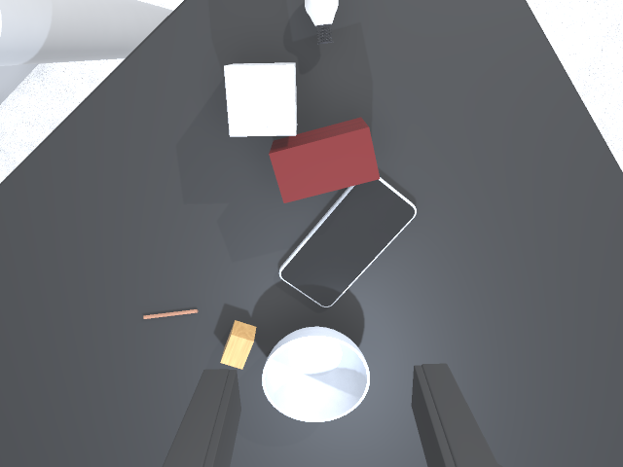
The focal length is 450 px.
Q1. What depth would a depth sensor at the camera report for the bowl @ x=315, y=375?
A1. 0.516 meters

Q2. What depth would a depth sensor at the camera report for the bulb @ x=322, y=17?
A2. 0.359 meters

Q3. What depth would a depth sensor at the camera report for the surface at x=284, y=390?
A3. 0.498 meters

